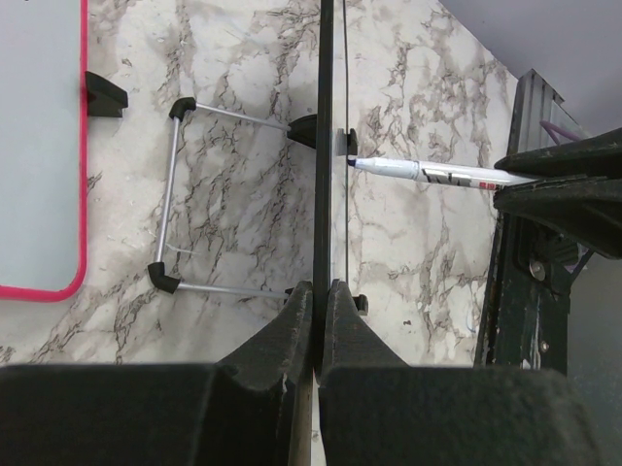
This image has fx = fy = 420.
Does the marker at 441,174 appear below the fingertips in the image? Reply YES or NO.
NO

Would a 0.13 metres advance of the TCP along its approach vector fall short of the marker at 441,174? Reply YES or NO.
NO

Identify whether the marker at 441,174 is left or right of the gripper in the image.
right

